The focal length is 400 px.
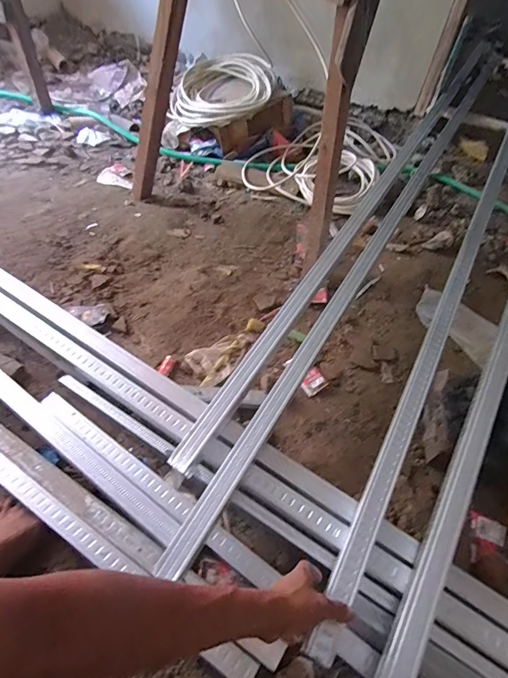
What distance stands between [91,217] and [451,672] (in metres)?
1.29

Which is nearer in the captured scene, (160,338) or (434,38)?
(160,338)

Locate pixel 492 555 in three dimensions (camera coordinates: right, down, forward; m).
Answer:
(0.395, 0.358, 0.664)

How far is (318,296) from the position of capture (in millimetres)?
1028

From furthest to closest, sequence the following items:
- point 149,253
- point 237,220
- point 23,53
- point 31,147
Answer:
point 23,53, point 31,147, point 237,220, point 149,253

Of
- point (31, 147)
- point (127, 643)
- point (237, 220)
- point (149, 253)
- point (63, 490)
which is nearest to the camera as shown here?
point (127, 643)

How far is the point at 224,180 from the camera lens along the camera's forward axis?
138.3 centimetres

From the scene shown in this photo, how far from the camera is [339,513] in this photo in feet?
2.06

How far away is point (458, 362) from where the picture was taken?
0.96 meters

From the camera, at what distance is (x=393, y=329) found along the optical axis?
1009 mm

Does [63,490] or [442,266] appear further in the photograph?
[442,266]

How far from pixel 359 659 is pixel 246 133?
4.943 ft

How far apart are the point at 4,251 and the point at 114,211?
33.5 centimetres

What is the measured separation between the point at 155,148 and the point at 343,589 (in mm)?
1192

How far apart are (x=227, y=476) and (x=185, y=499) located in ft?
0.40

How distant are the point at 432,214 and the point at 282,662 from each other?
1286mm

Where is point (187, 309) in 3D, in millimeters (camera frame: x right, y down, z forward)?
(-166, -73, 1001)

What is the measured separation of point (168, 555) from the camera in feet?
1.78

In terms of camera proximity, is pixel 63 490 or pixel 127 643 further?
pixel 63 490

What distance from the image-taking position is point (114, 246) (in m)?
1.13

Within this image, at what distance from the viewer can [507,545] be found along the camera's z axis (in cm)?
67.6

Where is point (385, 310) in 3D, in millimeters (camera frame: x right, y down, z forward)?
(345, -74, 1055)

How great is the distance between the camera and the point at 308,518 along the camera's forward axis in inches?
24.03
